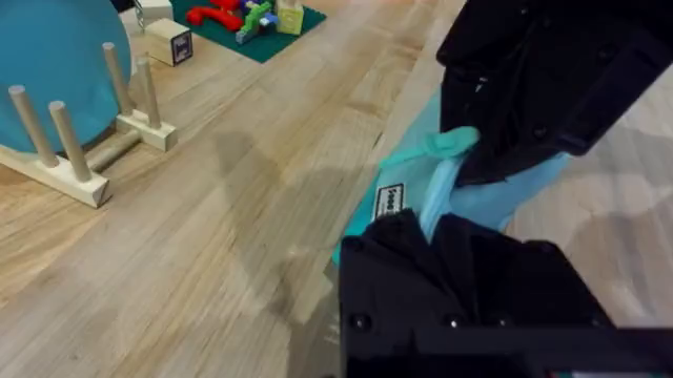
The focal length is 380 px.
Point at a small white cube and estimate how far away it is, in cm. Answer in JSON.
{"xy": [169, 43], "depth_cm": 35.5}
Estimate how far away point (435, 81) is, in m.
0.463
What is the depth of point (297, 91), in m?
0.388
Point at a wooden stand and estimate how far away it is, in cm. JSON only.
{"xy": [70, 140], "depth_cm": 22.0}
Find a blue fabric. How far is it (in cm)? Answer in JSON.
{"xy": [394, 200], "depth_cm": 22.1}
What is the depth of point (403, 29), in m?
0.542
